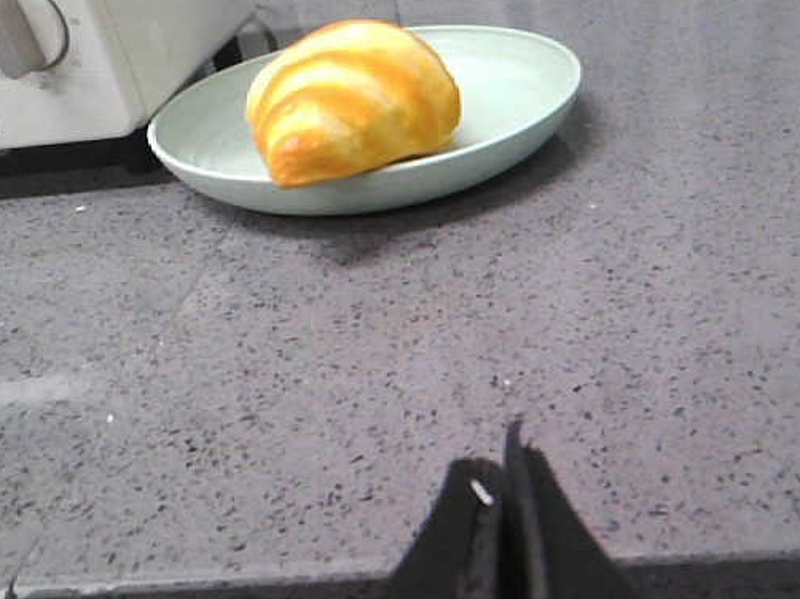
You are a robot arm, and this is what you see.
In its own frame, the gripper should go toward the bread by 1.9 inches to the left and 1.6 inches up.
